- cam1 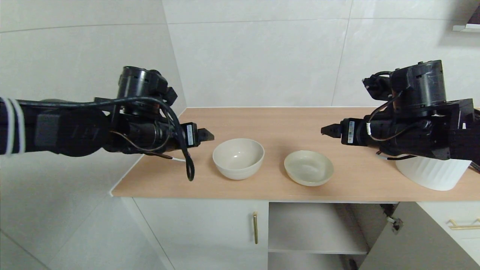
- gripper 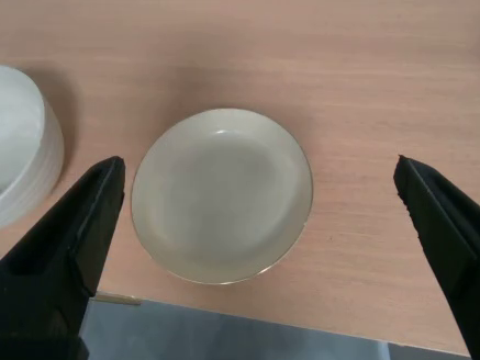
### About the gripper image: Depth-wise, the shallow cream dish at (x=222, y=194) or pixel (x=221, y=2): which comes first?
Of the shallow cream dish at (x=222, y=194) and pixel (x=221, y=2), the one in front from the camera's view is the shallow cream dish at (x=222, y=194).

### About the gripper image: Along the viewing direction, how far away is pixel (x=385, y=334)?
Looking through the camera, pixel (x=385, y=334) is about 26 centimeters away.

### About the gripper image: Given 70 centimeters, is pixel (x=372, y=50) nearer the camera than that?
yes

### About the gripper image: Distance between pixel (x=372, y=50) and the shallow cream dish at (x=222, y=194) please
Pixel (x=372, y=50) and the shallow cream dish at (x=222, y=194) are 20 centimeters apart.

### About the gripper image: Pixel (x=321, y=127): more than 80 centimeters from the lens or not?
no

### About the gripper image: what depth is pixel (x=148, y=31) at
The image puts pixel (x=148, y=31) at a depth of 41 centimeters.

